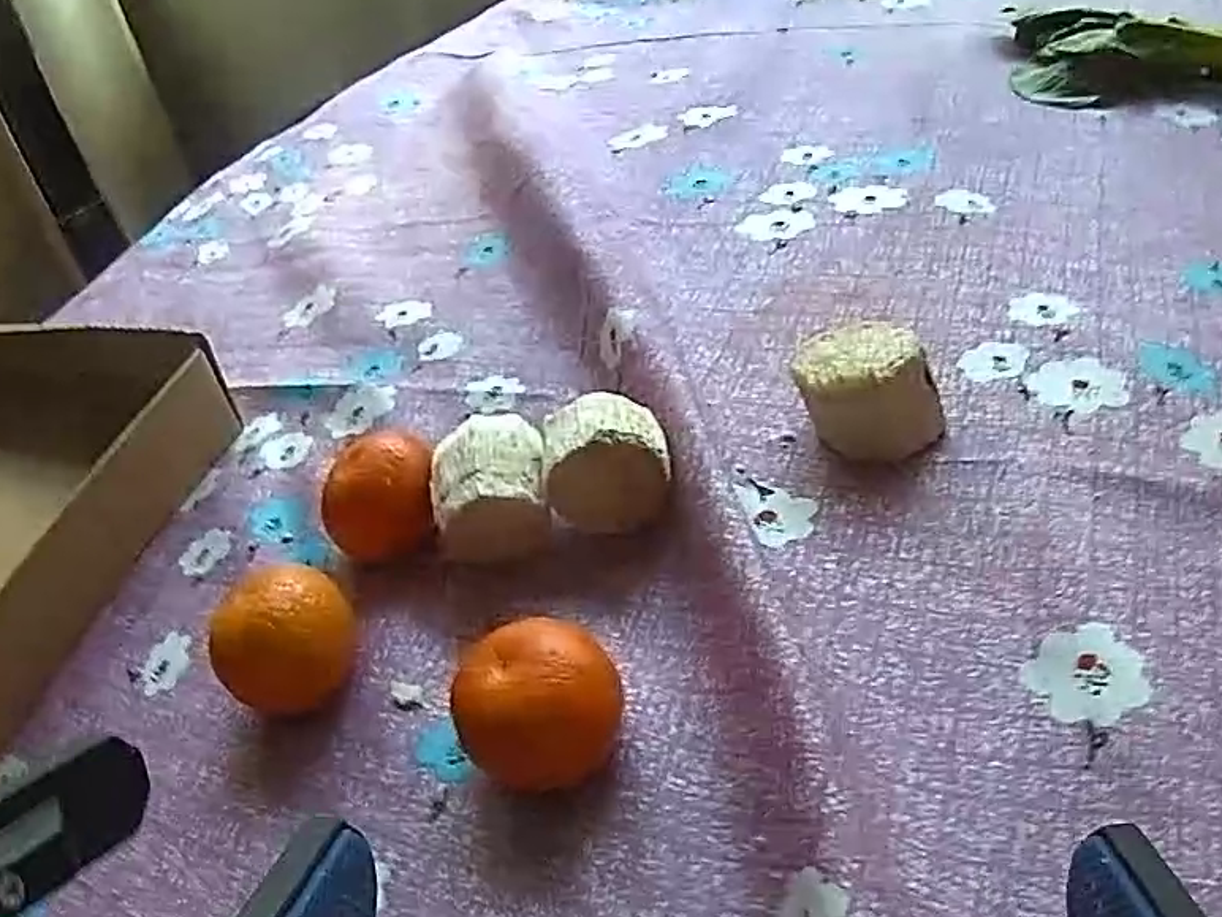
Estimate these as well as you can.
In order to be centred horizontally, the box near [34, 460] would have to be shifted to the right.
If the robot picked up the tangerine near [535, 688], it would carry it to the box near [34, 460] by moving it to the left in the frame.
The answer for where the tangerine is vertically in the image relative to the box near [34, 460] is down.
